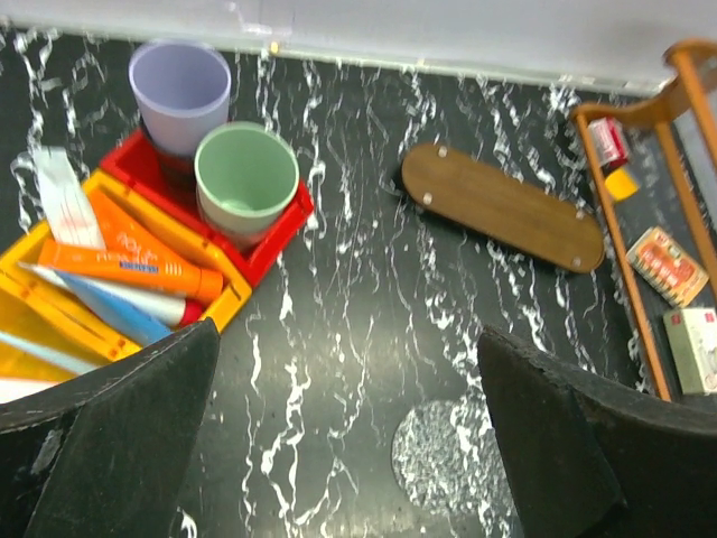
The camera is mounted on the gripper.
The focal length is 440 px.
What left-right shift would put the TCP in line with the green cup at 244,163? 10.1 cm to the left
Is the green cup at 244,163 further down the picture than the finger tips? no
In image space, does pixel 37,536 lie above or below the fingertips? below
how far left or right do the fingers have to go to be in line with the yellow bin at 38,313 25.7 cm to the left
